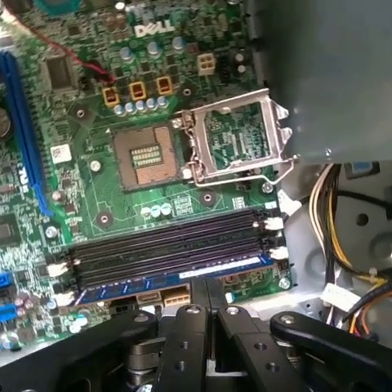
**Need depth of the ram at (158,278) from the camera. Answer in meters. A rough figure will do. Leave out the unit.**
0.22

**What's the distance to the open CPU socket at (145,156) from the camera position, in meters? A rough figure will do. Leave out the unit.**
0.23

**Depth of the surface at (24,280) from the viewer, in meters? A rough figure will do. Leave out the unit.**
0.23

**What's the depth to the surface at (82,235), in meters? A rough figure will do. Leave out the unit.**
0.23

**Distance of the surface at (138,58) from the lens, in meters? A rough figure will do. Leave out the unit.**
0.22

